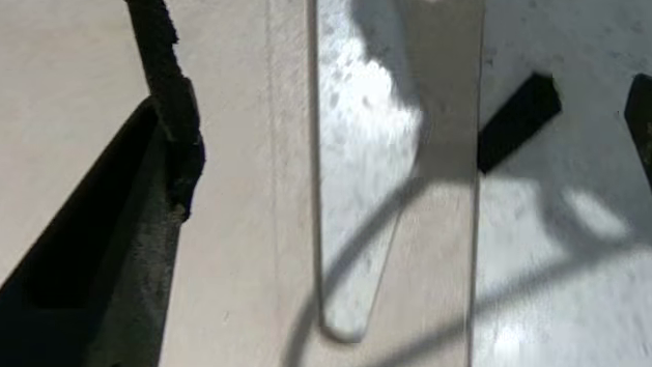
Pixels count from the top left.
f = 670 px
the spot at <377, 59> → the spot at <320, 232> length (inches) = 2.2
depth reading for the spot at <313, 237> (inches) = 8.1
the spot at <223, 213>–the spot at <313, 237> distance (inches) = 1.2
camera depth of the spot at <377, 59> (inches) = 7.2
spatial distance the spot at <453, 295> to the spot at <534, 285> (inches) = 0.9
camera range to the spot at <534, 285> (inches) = 7.6
